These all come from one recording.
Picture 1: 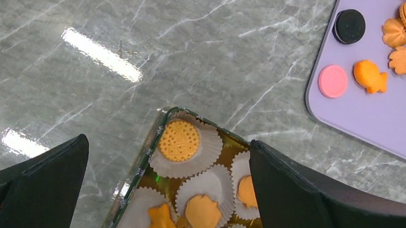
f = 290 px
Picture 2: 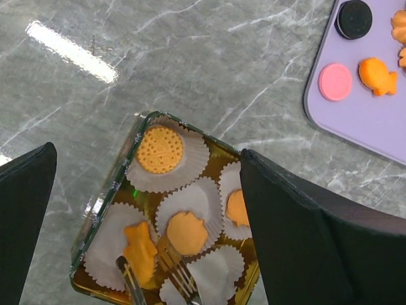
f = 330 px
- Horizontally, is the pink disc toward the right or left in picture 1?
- Right
